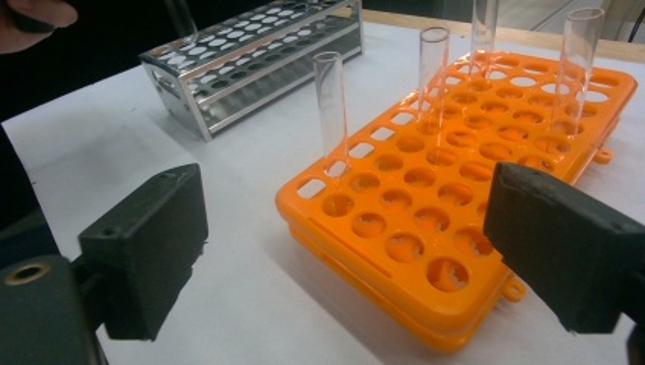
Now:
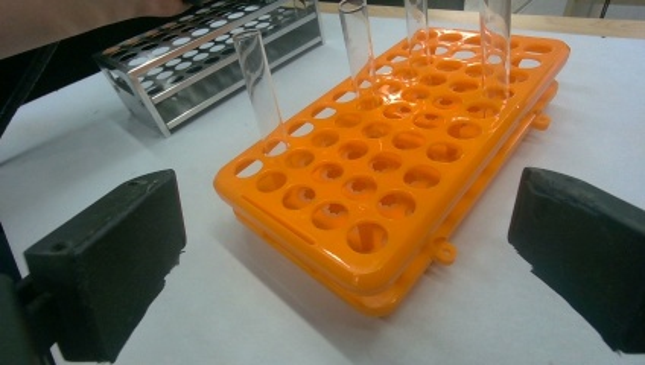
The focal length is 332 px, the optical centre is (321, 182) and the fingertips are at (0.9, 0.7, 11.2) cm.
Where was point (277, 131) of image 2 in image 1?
[338, 150]
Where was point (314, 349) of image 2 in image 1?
out of view
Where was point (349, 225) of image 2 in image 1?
[427, 260]
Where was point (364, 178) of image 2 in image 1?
[435, 209]
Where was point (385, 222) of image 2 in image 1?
[465, 260]
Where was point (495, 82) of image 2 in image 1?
[562, 115]
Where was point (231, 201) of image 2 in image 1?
[295, 221]
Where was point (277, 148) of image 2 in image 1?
[336, 167]
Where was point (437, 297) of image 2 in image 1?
[503, 334]
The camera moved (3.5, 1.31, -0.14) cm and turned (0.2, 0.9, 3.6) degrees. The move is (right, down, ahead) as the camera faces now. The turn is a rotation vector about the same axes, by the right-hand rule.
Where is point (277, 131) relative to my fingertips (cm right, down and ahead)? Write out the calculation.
In image 1: (338, 150)
Lens distortion: small
With the camera's turn undone = (338, 150) rotated by (-0.2, -0.9, -3.6) degrees = (331, 150)
Disparity in x = 331 - 277 = 54 px
Pixels from centre = 331 - 321 = 10 px
Depth = (focal length * move right - pixels from centre * move ahead) / disparity = (332 * 3.5 - 10 * (-0.14)) / 54 = (1162 - (-1.4)) / 54 = 1163.4 / 54 = 21.5 cm
Right of the camera = (x - centre x) * depth / focal length = (277 - 321) * 21.5 / 332 = -2.8 cm
Down from the camera = (y - centre y) * depth / focal length = (131 - 182) * 21.5 / 332 = -3.3 cm
From the fingertips = (right, down, depth) - fingertips = (-2.8, -3.3, 21.5) - (0.9, 0.7, 11.2) = (-3.7, -4.0, 10.3) cm
Is that point where the fingertips would close? no
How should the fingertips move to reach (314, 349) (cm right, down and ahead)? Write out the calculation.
In image 1: out of view, so can't triangulate
Estimated depth ~ 16.4 cm
Right of the camera = (x - centre x) * depth / focal length = (314 - 321) * 16.4 / 332 = -0.3 cm
Down from the camera = (y - centre y) * depth / focal length = (349 - 182) * 16.4 / 332 = 8.2 cm
From the fingertips = (right, down, depth) - fingertips = (-0.3, 8.2, 16.4) - (0.9, 0.7, 11.2) = (-1.2, 7.5, 5.2) cm
Is that point where the fingertips would close? no
